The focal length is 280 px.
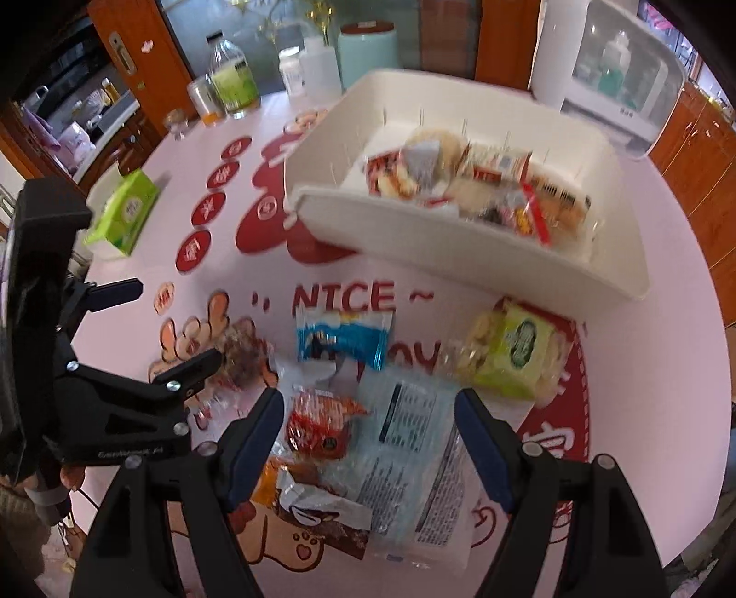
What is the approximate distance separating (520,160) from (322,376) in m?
0.284

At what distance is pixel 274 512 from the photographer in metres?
0.170

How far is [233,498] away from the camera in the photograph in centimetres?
6.0

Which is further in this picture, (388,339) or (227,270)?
(227,270)

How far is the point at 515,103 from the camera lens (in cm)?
23.0

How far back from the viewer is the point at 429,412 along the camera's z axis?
175 mm

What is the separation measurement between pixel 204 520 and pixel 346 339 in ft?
0.537

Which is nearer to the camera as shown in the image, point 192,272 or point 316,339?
point 316,339

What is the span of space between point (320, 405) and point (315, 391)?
2.9 centimetres

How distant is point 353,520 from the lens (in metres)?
0.146

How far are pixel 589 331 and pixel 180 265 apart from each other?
45.8 cm

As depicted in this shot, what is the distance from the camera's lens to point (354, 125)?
272 millimetres

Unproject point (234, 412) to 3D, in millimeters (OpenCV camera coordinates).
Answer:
(-119, 85, 219)

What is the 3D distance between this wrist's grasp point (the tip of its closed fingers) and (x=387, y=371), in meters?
0.073

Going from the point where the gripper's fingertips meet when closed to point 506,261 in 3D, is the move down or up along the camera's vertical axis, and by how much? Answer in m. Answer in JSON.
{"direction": "up", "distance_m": 0.076}

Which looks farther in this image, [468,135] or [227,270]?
[468,135]

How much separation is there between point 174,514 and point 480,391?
31.9cm

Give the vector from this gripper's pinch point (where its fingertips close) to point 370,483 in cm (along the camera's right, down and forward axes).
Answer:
(0.0, 7.8, 4.0)

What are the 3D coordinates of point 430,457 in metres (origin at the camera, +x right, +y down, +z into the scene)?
(0.040, 0.091, 0.163)

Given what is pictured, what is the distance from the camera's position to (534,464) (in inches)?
2.56

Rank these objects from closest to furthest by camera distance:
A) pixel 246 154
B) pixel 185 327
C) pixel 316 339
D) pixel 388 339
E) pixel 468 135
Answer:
pixel 316 339, pixel 388 339, pixel 185 327, pixel 468 135, pixel 246 154

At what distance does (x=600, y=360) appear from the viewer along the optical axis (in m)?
0.202

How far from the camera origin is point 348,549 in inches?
5.63

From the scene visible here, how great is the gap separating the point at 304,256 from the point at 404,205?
129 mm

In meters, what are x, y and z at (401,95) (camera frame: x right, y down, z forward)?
(0.043, -0.290, 0.283)

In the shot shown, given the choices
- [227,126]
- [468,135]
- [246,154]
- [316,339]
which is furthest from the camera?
[227,126]

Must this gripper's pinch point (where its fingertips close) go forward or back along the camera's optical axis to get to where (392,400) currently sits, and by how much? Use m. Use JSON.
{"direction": "forward", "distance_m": 0.059}
